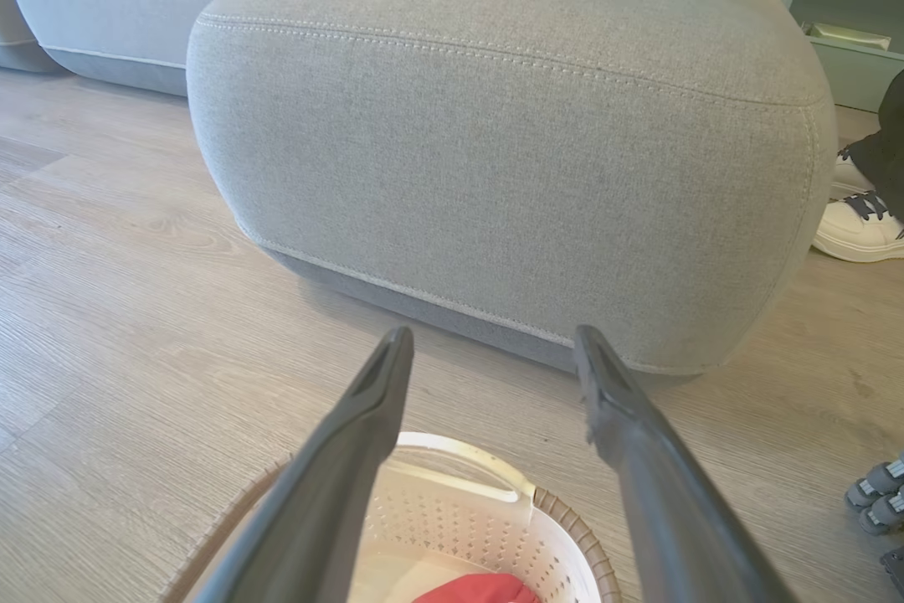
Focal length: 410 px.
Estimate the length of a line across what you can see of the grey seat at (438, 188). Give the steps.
Real size ≈ 53.6 cm
Endpoints: (218, 188), (829, 188)
Size in the image = 829 - 218 = 611 px
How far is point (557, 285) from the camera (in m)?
0.334
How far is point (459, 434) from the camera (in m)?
0.427
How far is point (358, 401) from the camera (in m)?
0.078
